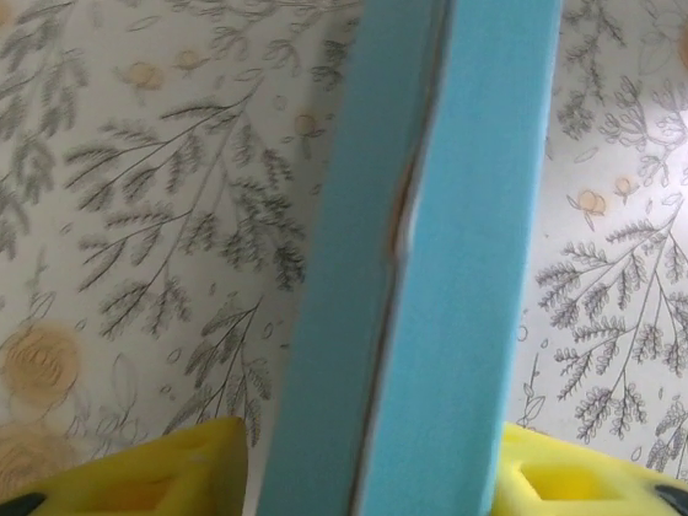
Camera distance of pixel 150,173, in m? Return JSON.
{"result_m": 0.190}
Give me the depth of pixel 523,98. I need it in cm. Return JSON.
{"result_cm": 6.8}
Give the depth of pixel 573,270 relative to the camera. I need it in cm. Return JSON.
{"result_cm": 21.4}
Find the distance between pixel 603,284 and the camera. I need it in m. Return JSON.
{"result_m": 0.216}
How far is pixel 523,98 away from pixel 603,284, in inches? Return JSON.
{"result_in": 7.0}
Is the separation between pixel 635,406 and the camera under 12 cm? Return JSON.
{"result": false}
